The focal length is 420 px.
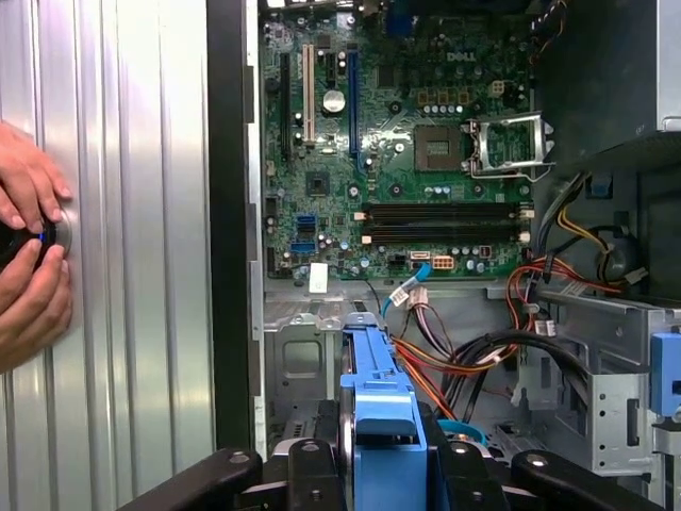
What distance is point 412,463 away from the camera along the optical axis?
114mm

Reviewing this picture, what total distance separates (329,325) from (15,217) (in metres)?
0.29

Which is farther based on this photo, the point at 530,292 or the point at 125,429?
the point at 125,429

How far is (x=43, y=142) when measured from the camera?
0.40 m

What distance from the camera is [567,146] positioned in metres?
0.34

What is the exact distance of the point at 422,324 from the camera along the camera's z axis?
375 millimetres

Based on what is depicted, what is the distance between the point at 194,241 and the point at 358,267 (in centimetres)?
15.9

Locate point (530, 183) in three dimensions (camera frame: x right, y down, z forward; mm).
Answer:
(175, -72, 387)

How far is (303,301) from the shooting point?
37.6 cm

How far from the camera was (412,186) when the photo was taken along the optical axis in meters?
0.39

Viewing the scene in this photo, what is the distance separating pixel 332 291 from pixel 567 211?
0.23m

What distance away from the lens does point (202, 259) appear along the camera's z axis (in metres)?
0.40

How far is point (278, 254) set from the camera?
383 mm

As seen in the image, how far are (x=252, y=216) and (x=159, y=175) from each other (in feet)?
0.71

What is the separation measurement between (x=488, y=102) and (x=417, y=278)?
0.18m

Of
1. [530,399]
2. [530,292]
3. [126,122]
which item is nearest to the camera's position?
[530,399]

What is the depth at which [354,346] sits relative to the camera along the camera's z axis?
18.8 centimetres

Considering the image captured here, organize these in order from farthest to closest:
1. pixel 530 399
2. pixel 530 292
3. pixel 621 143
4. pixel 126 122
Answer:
1. pixel 126 122
2. pixel 530 292
3. pixel 530 399
4. pixel 621 143

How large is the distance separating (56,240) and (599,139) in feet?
1.52

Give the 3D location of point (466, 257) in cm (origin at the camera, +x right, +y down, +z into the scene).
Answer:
(11.5, -0.4, 38.4)

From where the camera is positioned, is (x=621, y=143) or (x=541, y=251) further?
(x=541, y=251)

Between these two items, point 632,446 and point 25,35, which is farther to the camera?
point 25,35

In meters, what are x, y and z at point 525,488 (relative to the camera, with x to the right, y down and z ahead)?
(0.046, 0.057, 0.105)
